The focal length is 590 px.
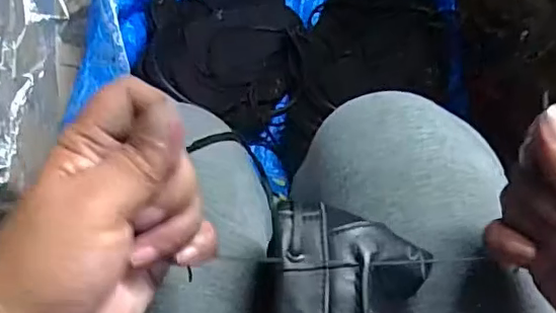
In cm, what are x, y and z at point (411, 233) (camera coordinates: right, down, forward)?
(7.3, 4.3, 32.6)

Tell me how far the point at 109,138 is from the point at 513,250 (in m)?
0.187

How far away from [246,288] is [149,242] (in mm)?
95

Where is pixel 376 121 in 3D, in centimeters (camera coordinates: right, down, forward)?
(5.9, -2.1, 35.9)

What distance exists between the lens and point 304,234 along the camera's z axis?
0.940 feet

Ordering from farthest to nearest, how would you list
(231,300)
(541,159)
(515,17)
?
(515,17)
(231,300)
(541,159)

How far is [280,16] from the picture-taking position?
84.1 centimetres

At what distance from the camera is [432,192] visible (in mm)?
331

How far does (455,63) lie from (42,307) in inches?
26.72

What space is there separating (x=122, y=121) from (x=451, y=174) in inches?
7.39

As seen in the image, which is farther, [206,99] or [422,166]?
[206,99]

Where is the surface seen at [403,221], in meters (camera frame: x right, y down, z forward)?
(0.070, 0.036, 0.329)

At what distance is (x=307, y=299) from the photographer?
0.896 feet

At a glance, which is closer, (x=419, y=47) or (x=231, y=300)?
(x=231, y=300)

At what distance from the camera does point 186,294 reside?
30.5 centimetres

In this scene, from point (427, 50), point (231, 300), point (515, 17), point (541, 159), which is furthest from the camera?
point (427, 50)

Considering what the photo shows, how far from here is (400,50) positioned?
80.3cm

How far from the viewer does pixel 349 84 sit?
0.809 metres

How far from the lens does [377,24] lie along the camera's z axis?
814mm

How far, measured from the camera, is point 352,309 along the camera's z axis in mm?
272

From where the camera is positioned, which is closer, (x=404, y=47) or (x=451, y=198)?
(x=451, y=198)

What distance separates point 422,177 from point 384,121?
4.3 cm

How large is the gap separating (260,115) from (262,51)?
0.294 ft
